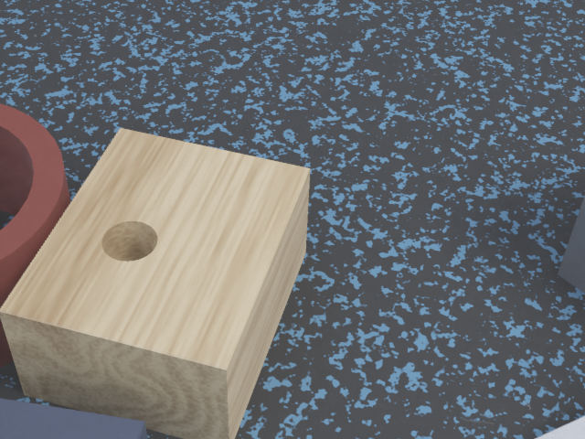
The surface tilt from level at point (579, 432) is 0°.
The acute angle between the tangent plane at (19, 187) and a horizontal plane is 90°.
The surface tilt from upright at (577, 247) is 0°.
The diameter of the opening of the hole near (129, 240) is 18 mm.
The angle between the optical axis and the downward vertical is 45°.
